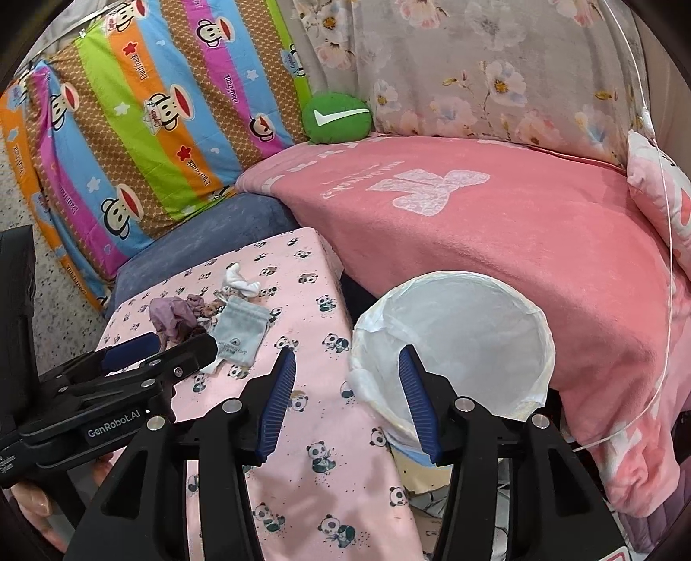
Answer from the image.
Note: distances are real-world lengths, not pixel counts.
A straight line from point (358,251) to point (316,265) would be 0.165 metres long.
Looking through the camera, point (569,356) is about 0.283 metres away.
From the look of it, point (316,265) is 0.485 metres from the camera.
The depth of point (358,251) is 0.621 metres.
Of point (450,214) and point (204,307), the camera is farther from point (450,214).
